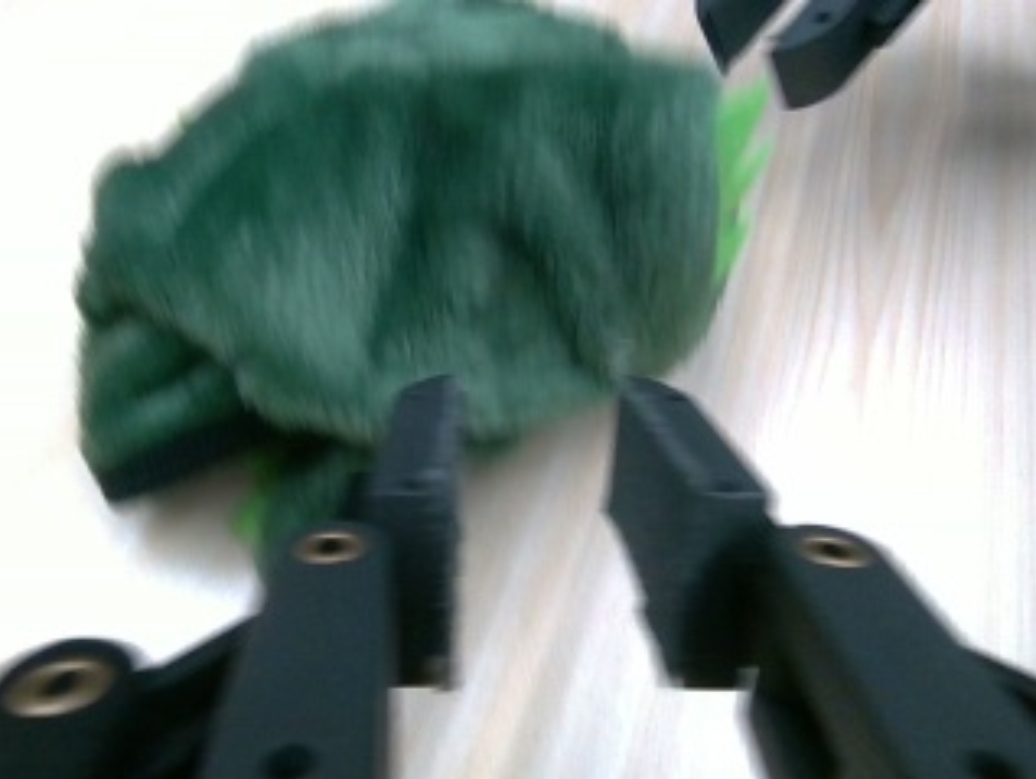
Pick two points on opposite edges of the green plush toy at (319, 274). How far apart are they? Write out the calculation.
True span ≈ 15.3 cm
Edges: (83, 379), (718, 98)
Apparent span = √((718 − 83)² + (379 − 98)²) = 694 px
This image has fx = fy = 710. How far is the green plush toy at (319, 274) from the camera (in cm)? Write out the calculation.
Distance from the camera = focal length × true span ÷ apparent span = 710 × 15.3 ÷ 694 = 15.7 cm
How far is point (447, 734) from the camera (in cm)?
14.7
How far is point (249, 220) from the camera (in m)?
0.146
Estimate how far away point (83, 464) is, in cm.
17.8
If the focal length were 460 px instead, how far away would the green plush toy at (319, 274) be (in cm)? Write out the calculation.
Distance from the camera = focal length × true span ÷ apparent span = 460 × 15.3 ÷ 694 = 10.1 cm
